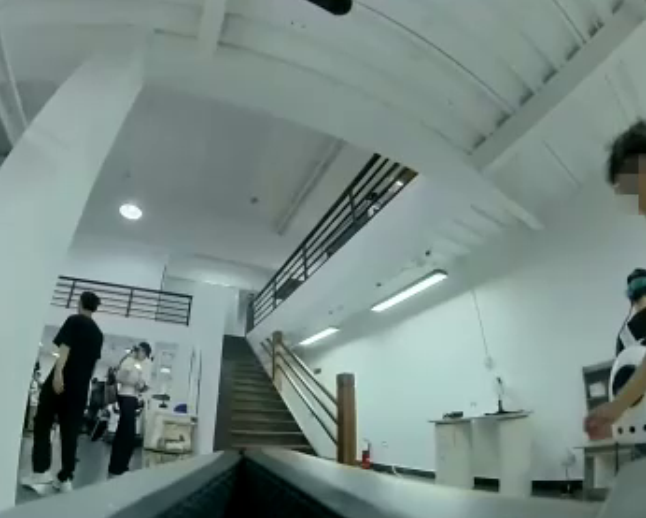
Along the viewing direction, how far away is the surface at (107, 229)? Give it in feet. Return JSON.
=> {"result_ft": 19.8}
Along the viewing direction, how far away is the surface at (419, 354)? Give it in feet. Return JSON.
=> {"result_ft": 12.5}
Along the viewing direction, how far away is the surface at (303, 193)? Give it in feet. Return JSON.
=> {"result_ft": 21.6}
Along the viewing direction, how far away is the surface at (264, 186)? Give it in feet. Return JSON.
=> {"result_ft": 20.6}
